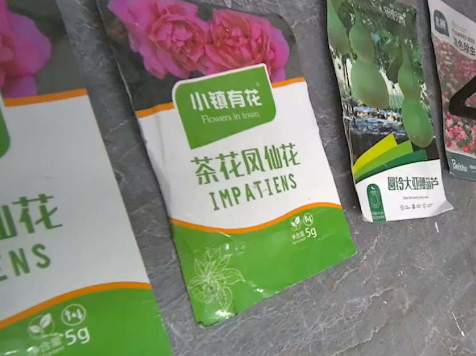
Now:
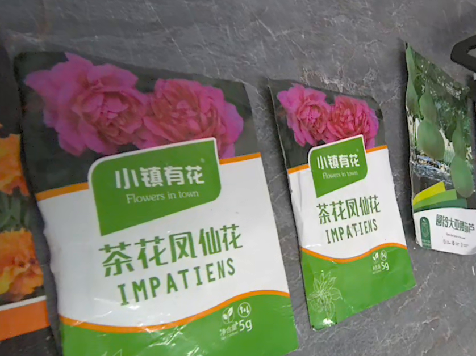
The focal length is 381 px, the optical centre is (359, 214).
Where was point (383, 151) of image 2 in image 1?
[300, 85]
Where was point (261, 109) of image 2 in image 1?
[87, 26]
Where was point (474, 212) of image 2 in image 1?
[435, 164]
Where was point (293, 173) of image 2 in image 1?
[147, 117]
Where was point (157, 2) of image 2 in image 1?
out of view
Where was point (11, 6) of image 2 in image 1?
out of view
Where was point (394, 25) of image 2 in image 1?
out of view
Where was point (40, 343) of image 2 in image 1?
out of view
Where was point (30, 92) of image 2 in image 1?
out of view
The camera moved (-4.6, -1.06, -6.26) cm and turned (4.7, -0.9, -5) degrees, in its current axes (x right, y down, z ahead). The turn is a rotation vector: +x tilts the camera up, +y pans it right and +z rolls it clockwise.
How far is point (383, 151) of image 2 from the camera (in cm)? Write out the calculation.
Match in image 1: (300, 85)
Lens distortion: small, but non-square pixels can throw off triangulation
Depth by eye ≈ 30.3 cm
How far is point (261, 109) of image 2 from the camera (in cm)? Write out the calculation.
Match in image 1: (87, 26)
Lens distortion: small, but non-square pixels can throw off triangulation
Depth by eye ≈ 23.0 cm
